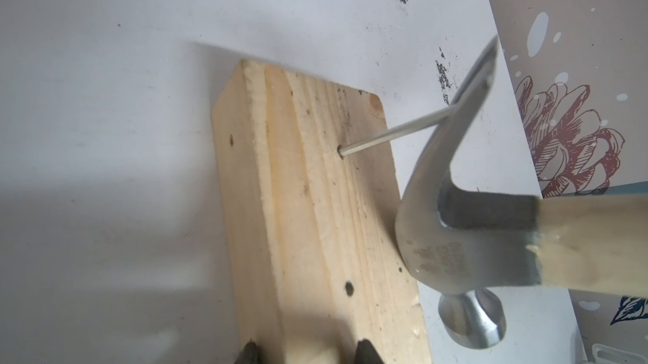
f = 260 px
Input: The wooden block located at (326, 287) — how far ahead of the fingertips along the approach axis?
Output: Approx. 1.0 cm.
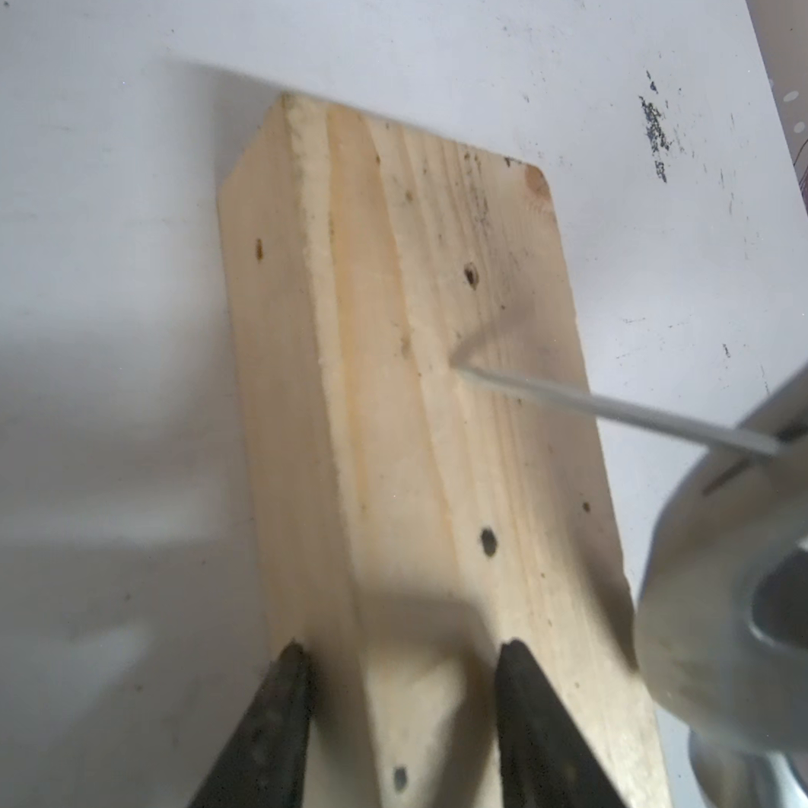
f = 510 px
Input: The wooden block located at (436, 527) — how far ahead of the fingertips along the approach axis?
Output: Approx. 0.9 cm.
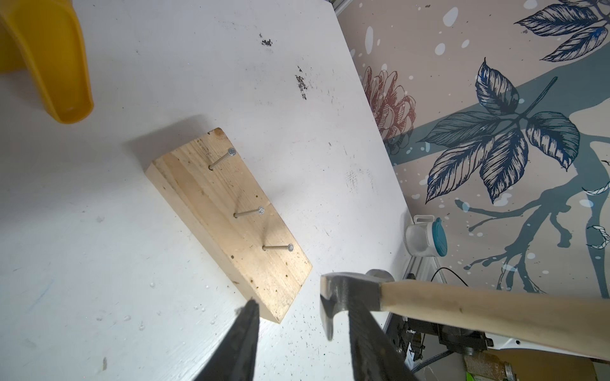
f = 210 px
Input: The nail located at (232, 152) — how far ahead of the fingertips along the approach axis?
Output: Approx. 15.8 cm.
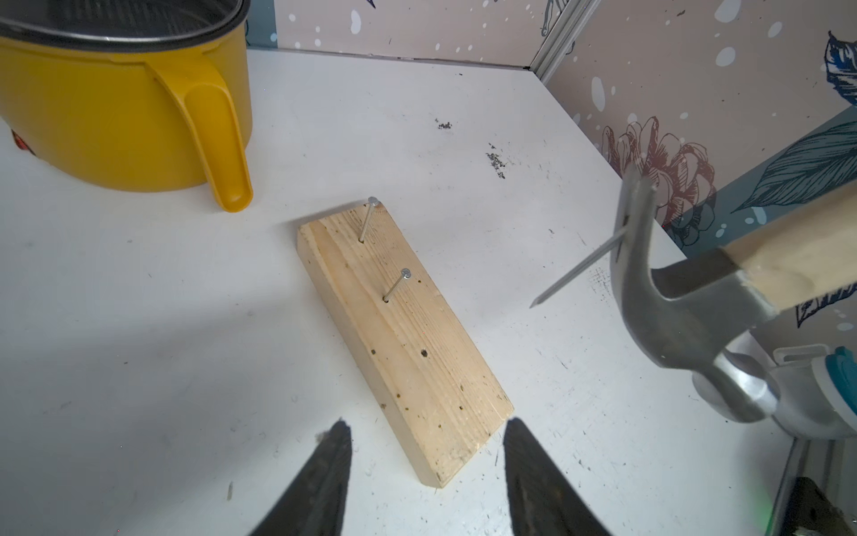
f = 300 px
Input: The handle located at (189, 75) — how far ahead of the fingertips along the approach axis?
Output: Approx. 13.7 cm.
